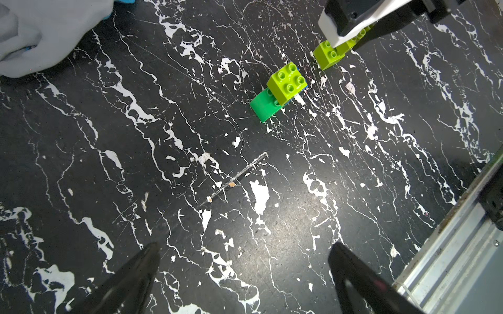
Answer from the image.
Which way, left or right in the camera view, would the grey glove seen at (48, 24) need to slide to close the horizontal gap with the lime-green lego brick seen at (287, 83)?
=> right
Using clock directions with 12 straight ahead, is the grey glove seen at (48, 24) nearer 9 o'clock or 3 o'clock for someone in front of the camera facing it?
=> 3 o'clock
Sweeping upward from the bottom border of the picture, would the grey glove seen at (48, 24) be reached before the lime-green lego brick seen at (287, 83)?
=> no
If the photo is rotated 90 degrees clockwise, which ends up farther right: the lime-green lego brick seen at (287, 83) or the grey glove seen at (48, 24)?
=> the grey glove
